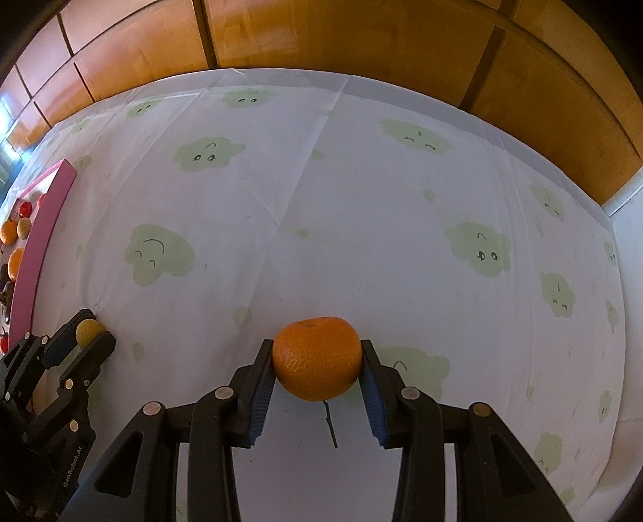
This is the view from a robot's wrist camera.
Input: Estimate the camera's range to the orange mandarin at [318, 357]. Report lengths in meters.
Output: 0.094 m
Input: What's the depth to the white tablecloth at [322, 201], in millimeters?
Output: 159 mm
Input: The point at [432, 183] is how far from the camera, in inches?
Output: 6.7 in
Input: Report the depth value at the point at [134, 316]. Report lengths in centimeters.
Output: 12.8 cm
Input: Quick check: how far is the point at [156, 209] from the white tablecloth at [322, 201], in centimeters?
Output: 12.7 cm
